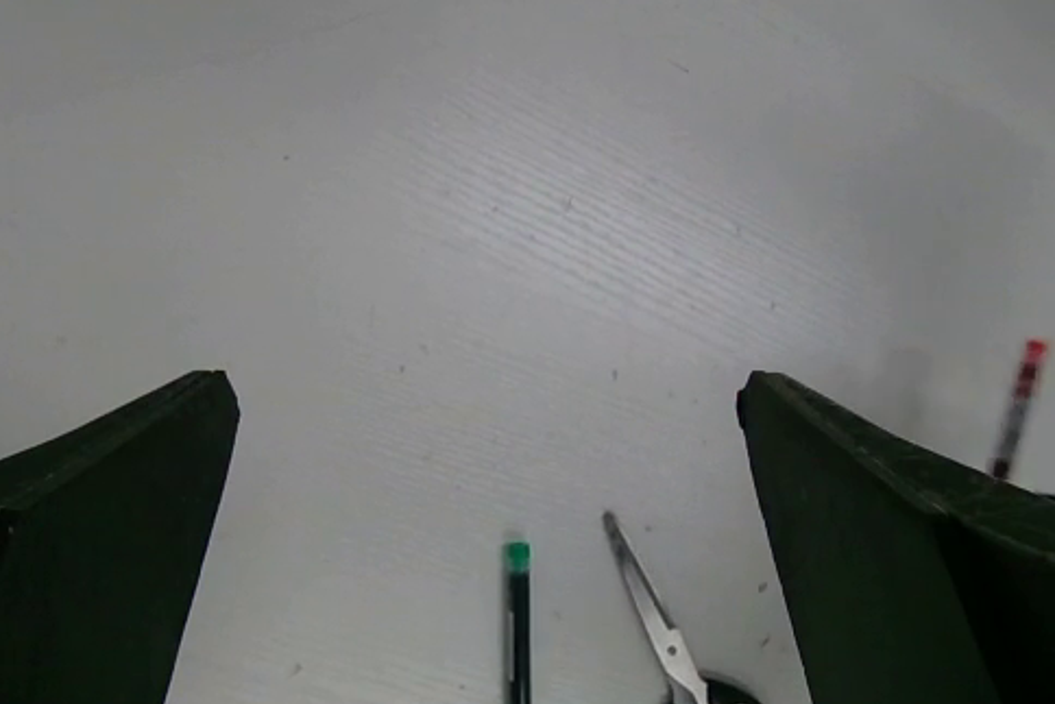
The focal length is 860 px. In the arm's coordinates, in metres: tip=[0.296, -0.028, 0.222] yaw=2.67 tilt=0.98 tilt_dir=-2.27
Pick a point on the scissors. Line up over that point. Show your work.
Scissors: at (700, 702)
Going straight down, the gripper lands at: (345, 360)
Gap right in the image ≈ 0.165 m
Gap up in the image ≈ -0.162 m
Image right, in the arm's axes = (cos(yaw), sin(yaw)) = (cos(2.67), sin(2.67)) = (-0.891, 0.454)
Image up, in the arm's axes = (-sin(yaw), cos(yaw)) = (-0.454, -0.891)
Move = gap right × image right + gap up × image up = 0.165 × (-0.891, 0.454) + (-0.162) × (-0.454, -0.891) = (-0.073, 0.219) m
Target = tip + move = (0.296, -0.028) + (-0.073, 0.219) = (0.223, 0.191) m
Distance to move = √((-0.073)² + 0.219²) = 0.231 m
Lined up already (within 0.02 m)? 0.231 ≥ 0.02, so no
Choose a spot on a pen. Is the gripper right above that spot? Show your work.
Pen: at (517, 554)
Going straight down, the gripper lands at: (345, 360)
Gap right in the image ≈ 0.074 m
Gap up in the image ≈ -0.085 m
Image right, in the arm's axes = (cos(yaw), sin(yaw)) = (cos(2.67), sin(2.67)) = (-0.891, 0.454)
Image up, in the arm's axes = (-sin(yaw), cos(yaw)) = (-0.454, -0.891)
Move = gap right × image right + gap up × image up = 0.074 × (-0.891, 0.454) + (-0.085) × (-0.454, -0.891) = (-0.027, 0.109) m
Target = tip + move = (0.296, -0.028) + (-0.027, 0.109) = (0.269, 0.081) m
Distance to move = √((-0.027)² + 0.109²) = 0.112 m
Lined up (within 0.02 m)? 0.112 ≥ 0.02, so no
